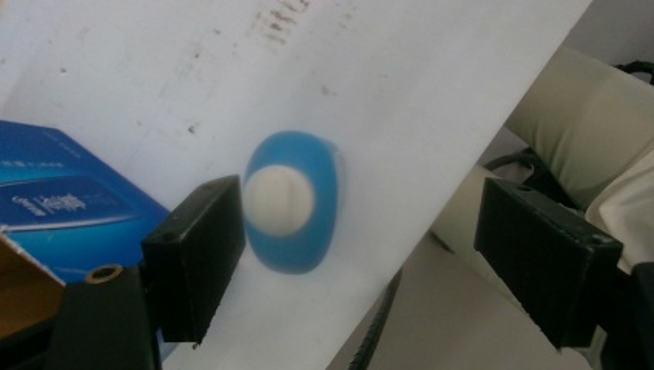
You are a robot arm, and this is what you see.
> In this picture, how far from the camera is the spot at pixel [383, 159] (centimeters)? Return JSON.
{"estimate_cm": 33}
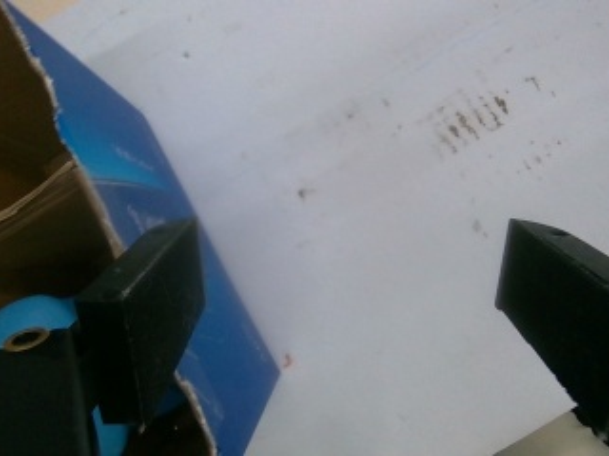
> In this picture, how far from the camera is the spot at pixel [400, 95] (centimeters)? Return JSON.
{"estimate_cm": 34}
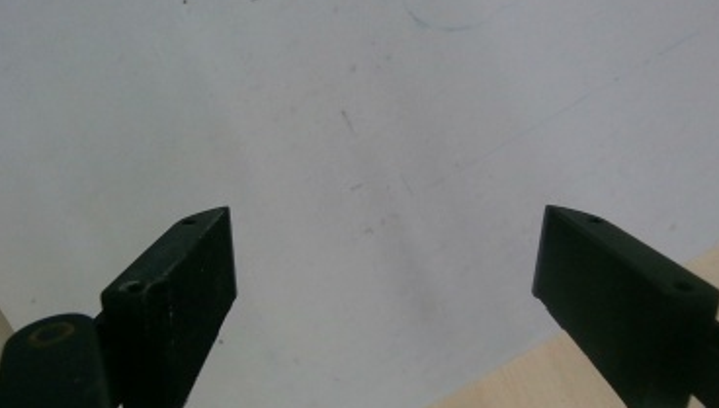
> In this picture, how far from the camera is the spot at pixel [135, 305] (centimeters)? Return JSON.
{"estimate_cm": 6}
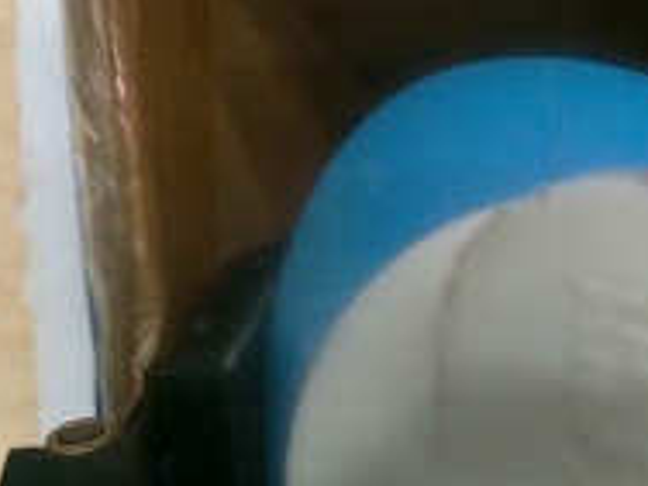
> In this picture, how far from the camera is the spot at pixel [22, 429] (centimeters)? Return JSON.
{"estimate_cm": 29}
